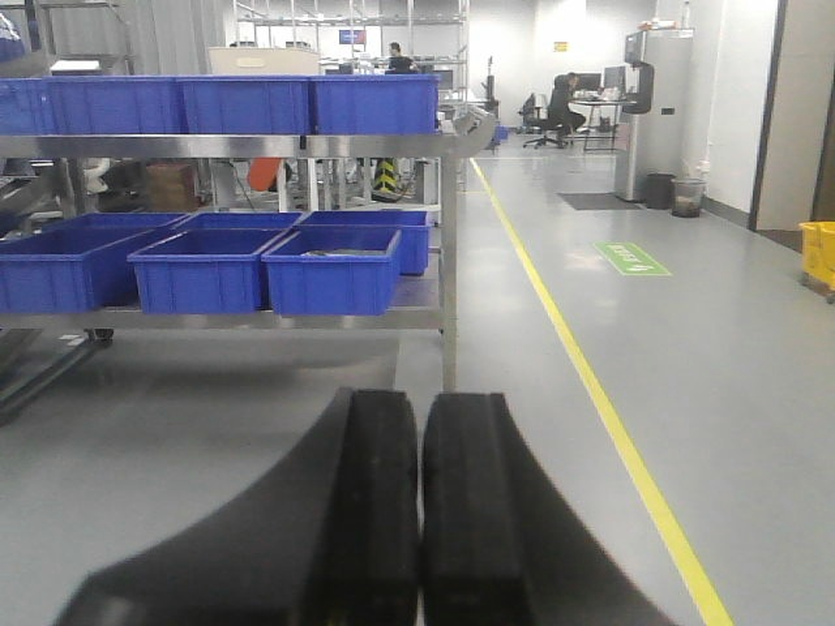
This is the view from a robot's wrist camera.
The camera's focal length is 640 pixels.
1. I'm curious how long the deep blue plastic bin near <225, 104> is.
around 0.34 m
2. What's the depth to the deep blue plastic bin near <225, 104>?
around 1.76 m
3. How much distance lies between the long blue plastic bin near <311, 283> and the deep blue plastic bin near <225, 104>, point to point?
around 0.54 m
